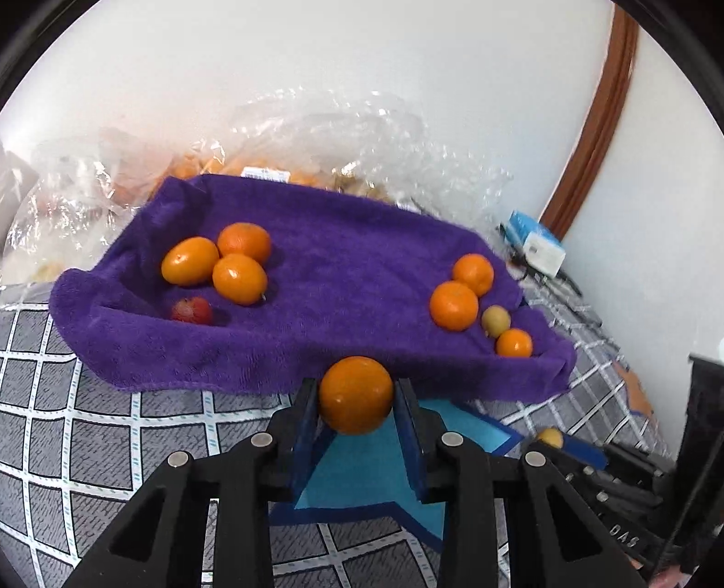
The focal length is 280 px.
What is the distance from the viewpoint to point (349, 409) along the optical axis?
10.1 centimetres

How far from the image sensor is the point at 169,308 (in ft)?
0.48

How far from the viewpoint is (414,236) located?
314 mm

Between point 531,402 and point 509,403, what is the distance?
1.06 inches

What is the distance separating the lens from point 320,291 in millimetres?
206

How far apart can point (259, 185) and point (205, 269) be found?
136mm

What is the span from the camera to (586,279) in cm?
50.6

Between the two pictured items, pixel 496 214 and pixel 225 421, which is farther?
pixel 496 214

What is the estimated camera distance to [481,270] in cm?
24.9

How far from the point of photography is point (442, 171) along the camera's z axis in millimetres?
376

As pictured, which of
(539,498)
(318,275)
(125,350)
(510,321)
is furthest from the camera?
(510,321)

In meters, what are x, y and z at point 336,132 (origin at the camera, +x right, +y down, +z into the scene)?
(-0.032, -0.219, 0.336)

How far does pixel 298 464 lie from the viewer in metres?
0.07

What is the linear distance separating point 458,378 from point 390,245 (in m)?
0.18

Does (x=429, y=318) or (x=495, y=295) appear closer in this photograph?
(x=429, y=318)

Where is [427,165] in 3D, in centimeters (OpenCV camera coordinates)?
(9.3, -18.4, 36.5)

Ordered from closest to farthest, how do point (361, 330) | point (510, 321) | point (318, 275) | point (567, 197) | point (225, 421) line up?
point (225, 421)
point (361, 330)
point (318, 275)
point (510, 321)
point (567, 197)

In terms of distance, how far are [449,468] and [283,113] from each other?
1.233ft

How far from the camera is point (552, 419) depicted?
18.2cm

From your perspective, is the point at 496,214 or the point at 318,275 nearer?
the point at 318,275

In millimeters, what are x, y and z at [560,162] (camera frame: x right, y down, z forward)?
(471, -321, 494)

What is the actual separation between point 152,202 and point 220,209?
77mm

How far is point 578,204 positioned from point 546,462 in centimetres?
70.2
